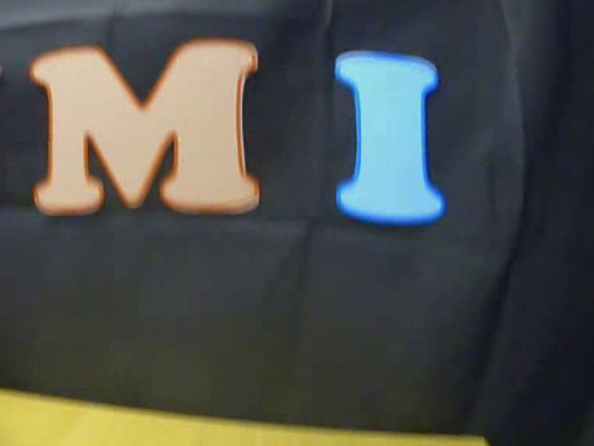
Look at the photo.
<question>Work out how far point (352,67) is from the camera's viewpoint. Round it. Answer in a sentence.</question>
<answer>That's 23 inches.</answer>
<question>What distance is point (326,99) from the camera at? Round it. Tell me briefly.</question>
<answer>Roughly 23 inches from the viewpoint.</answer>
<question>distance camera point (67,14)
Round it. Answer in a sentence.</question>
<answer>I'd estimate 22 inches.</answer>
